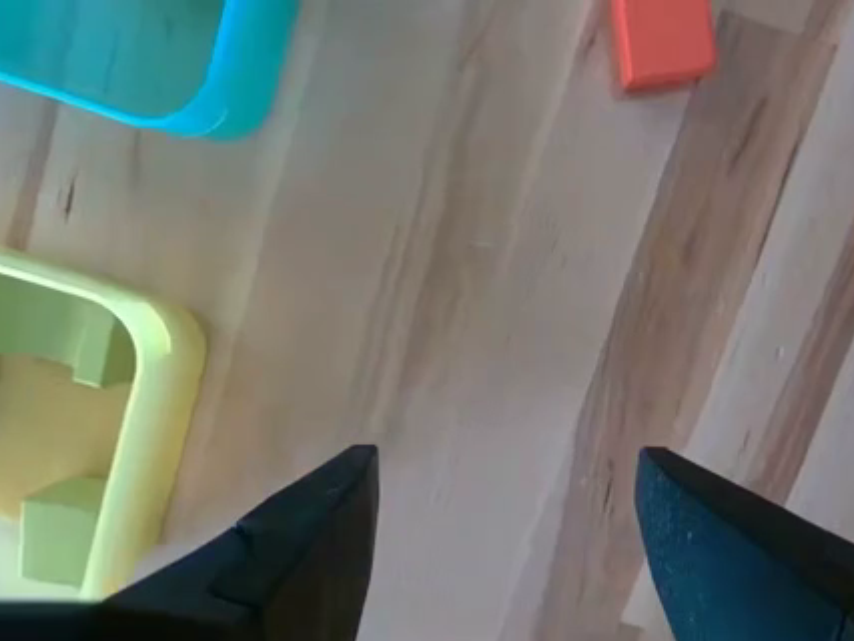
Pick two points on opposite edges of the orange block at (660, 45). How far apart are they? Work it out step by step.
Actual size: about 3.2 cm
Edge pixels: (616, 45), (714, 45)
Size in pixels = 714 - 616 = 98 px
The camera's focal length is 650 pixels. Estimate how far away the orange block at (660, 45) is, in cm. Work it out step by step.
Depth = focal length * actual size / size in pixels = 650 * 3.2 / 98 = 21.2 cm
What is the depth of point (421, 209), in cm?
23.6
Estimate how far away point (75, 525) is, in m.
0.231
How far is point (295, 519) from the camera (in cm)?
7.6
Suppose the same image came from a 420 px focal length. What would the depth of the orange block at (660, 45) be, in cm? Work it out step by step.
Depth = focal length * actual size / size in pixels = 420 * 3.2 / 98 = 13.7 cm
